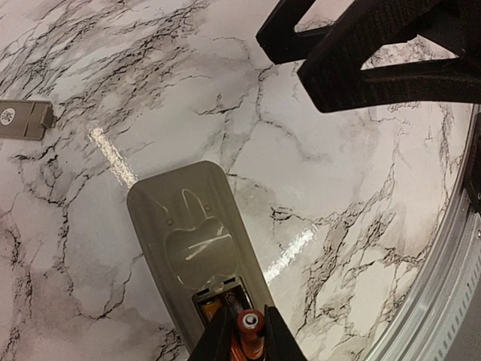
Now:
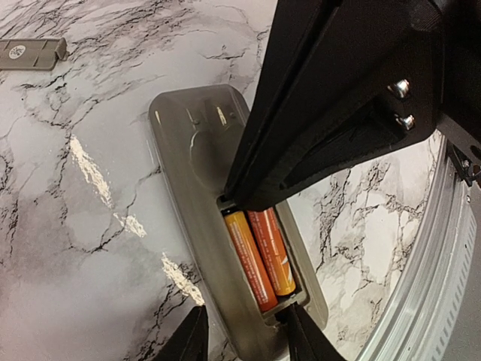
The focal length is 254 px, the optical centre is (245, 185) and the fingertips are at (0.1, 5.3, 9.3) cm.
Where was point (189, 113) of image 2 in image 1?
[165, 207]
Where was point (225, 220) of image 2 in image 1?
[202, 311]
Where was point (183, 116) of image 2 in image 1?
[158, 213]
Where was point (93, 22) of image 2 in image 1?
[79, 75]
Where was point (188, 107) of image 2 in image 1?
[163, 202]
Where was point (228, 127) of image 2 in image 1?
[205, 220]
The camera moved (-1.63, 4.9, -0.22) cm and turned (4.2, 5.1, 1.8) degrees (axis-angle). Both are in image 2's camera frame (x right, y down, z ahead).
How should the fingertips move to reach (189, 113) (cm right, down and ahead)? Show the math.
Same point in image 1: (165, 207)
Lens distortion: small
With the camera's turn undone = (165, 207) rotated by (-4.2, -5.1, -1.8) degrees = (140, 230)
Shift in y = 230 - 113 = 117 px
Pixels from centre = 230 - 185 = 45 px
Depth = (focal length * move down - pixels from centre * move ahead) / shift = (254 * 4.9 - 45 * (-0.22)) / 117 = (1244.6 - (-9.9)) / 117 = 1254.5 / 117 = 10.7 cm
Right of the camera ≈ -2.4 cm
Down from the camera ≈ -3.2 cm
From the fingertips = (right, down, depth) - fingertips = (-2.4, -3.2, 10.7) - (0.1, 5.3, 9.3) = (-2.5, -8.5, 1.4) cm
Between the fingers? no
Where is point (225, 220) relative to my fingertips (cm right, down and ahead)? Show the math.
Same point in image 1: (202, 311)
Lens distortion: too large to triangulate
Depth by eye ≈ 9.8 cm
Right of the camera = (x - centre x) * depth / focal length = (225 - 245) * 9.8 / 254 = -0.8 cm
Down from the camera = (y - centre y) * depth / focal length = (220 - 185) * 9.8 / 254 = 1.4 cm
From the fingertips = (right, down, depth) - fingertips = (-0.8, 1.4, 9.8) - (0.1, 5.3, 9.3) = (-0.9, -3.9, 0.5) cm
Between the fingers? no
